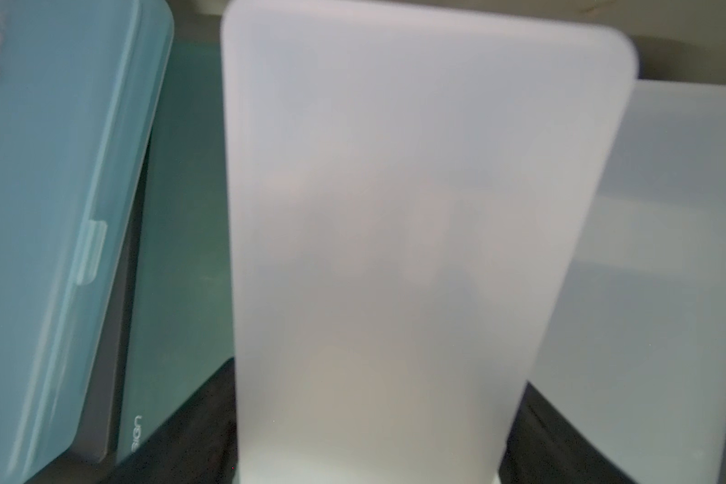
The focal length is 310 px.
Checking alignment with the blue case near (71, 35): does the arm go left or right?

Left, that's it.

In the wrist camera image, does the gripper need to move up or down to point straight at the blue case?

Go up to aim at the blue case.

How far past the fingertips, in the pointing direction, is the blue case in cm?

Still 6.1 cm.

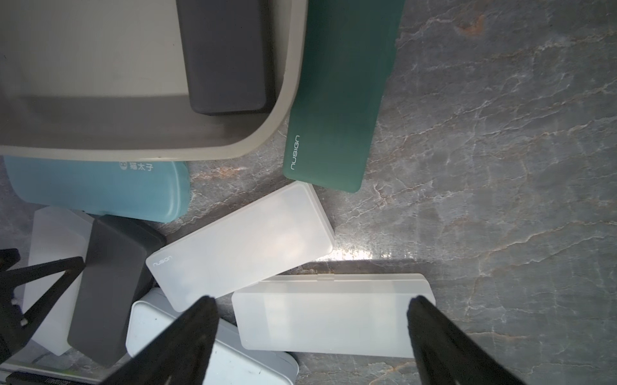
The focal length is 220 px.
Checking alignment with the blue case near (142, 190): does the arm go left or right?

Left, that's it.

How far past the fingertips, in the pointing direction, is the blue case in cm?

Still 12.9 cm.

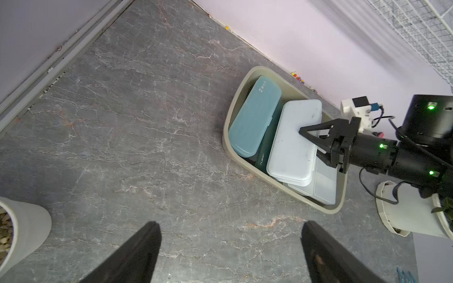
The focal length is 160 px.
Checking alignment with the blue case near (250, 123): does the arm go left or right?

Right, that's it.

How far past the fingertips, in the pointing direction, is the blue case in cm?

Still 27.6 cm.

